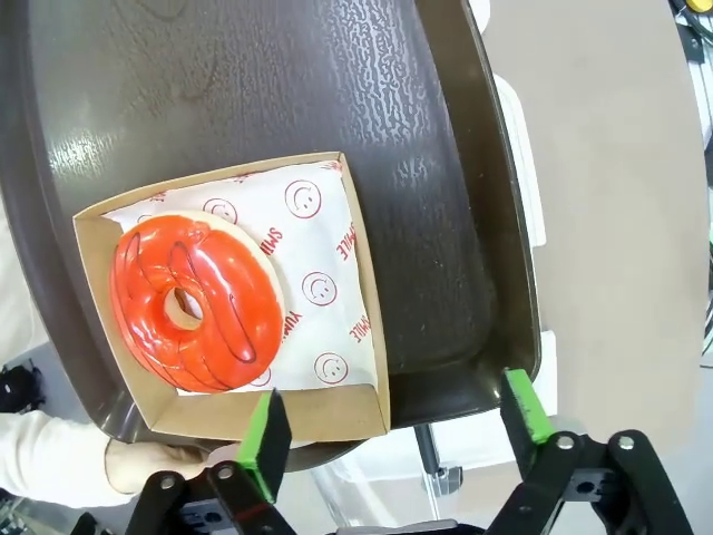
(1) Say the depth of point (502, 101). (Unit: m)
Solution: I'd estimate 0.339 meters.
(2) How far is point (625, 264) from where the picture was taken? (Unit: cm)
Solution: Depth: 38.9 centimeters.
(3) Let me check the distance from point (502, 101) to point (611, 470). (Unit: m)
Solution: Straight line: 0.340 meters.
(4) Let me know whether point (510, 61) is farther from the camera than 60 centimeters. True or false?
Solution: false
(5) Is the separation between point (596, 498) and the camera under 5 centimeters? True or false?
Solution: false
